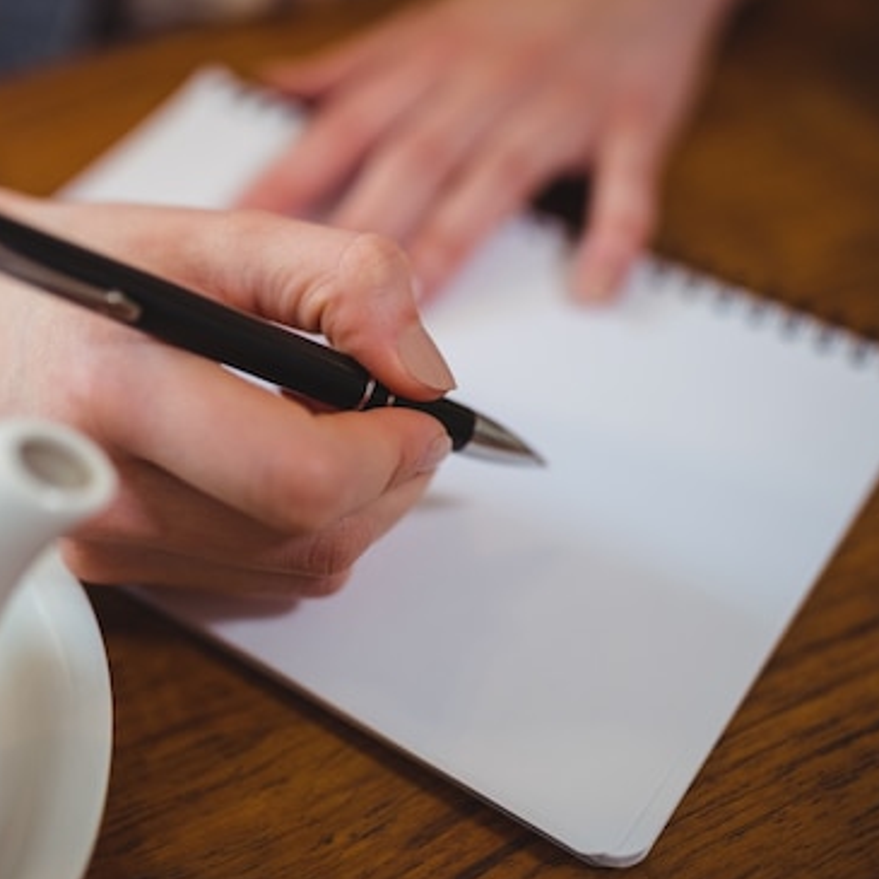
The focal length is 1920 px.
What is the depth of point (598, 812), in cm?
34.1
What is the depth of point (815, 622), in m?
0.384
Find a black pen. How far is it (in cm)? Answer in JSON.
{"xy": [174, 311], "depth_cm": 31.2}
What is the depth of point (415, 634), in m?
0.367
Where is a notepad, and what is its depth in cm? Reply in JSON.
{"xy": [588, 540], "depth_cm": 38.9}
